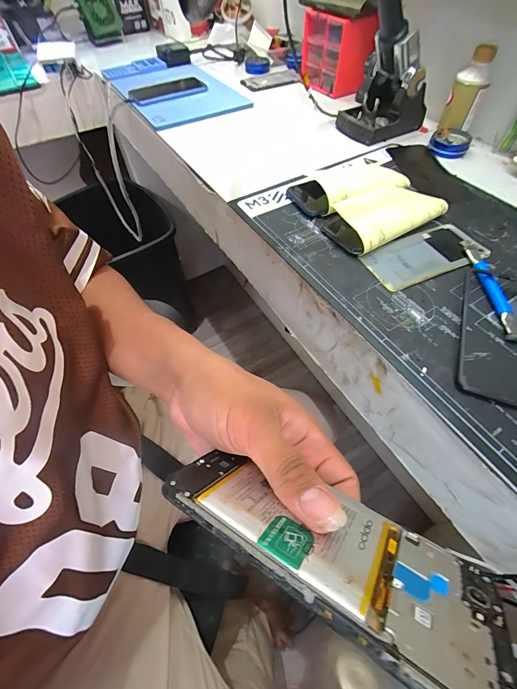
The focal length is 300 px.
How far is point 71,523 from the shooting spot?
0.223 m

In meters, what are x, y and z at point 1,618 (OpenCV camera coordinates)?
(-0.170, 0.181, 0.201)

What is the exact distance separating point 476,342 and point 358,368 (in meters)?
0.115

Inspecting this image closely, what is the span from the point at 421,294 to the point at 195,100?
64.0 cm

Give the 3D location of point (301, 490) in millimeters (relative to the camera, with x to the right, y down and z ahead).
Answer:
(21, 73, 152)

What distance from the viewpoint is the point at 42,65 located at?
0.689m

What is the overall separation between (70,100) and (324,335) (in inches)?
34.34

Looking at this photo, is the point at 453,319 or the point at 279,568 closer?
the point at 279,568

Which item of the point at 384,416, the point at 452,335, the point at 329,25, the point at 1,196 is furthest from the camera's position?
the point at 329,25

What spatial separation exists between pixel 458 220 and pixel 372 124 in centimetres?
25.4

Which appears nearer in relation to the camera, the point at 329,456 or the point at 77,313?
the point at 329,456

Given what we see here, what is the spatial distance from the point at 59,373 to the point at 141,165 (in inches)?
35.52

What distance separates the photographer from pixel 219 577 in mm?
450

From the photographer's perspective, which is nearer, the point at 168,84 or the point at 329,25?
the point at 329,25

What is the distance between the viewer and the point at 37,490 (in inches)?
7.74

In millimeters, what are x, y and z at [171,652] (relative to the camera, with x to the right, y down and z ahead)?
(-97, 342, 338)

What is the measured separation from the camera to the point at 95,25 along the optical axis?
794 mm

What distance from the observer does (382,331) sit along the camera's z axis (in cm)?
31.4

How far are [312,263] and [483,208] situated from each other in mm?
274

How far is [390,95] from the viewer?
1.714 feet

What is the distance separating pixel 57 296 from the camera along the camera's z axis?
0.747 ft

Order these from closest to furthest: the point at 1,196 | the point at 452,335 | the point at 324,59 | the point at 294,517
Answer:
the point at 294,517
the point at 1,196
the point at 452,335
the point at 324,59

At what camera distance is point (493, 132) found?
0.534 meters
